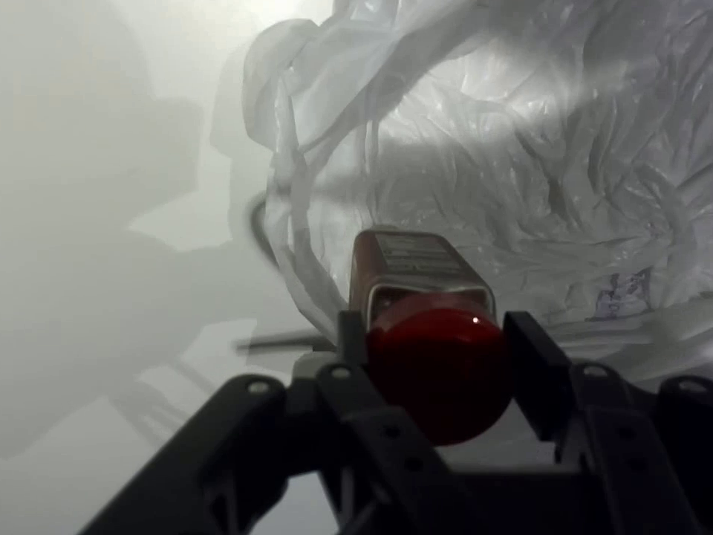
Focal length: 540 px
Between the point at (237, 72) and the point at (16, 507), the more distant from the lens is the point at (16, 507).
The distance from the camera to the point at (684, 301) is 12 inches.
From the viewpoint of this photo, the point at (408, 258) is 8 inches away.
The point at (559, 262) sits 11 inches from the camera.
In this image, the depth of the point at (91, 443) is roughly 14 inches.
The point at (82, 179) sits 12 inches from the camera.
